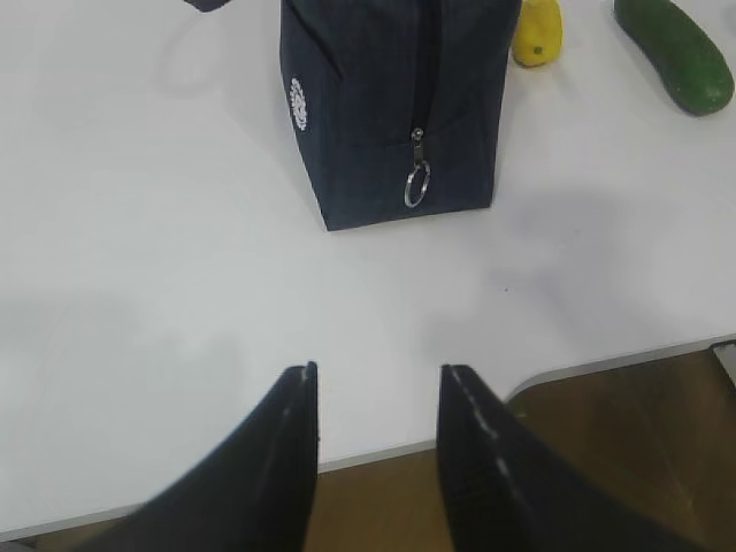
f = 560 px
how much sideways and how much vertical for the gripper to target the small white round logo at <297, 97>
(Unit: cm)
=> left 5.5; up 3.4
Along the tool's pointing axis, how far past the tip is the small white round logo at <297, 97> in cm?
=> 31.8
